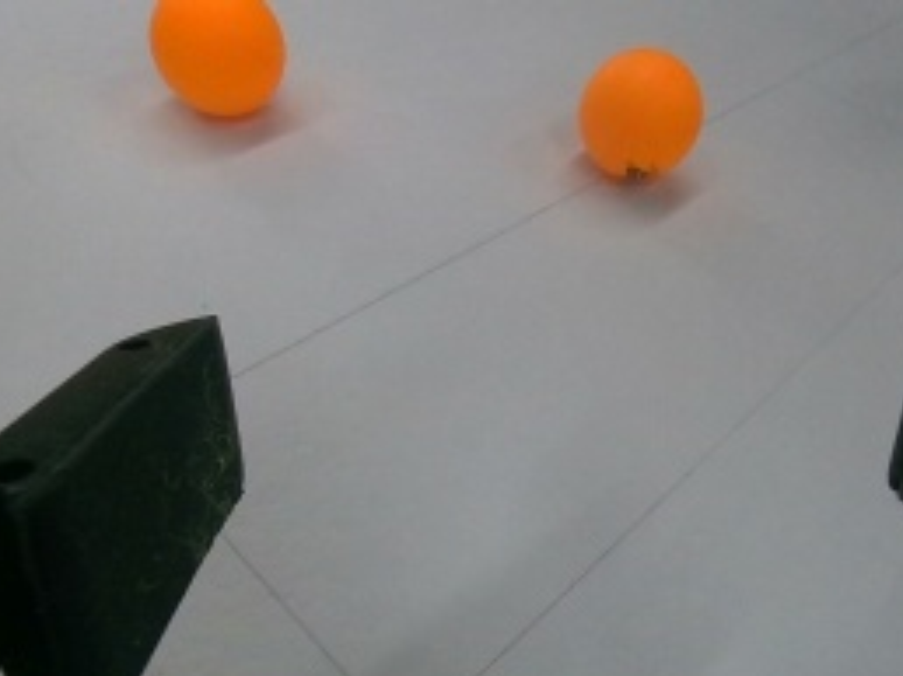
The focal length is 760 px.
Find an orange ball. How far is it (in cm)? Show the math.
Position in the image: (215, 36)
Opposite edges: (155, 57), (285, 57)
Apparent size = 285 - 155 = 130 px
Real size ≈ 3.8 cm
Depth = focal length × real size / apparent size = 760 × 3.8 / 130 = 22.2 cm
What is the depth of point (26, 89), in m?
0.24
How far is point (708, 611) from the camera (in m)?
0.16
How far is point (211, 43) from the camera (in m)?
0.23
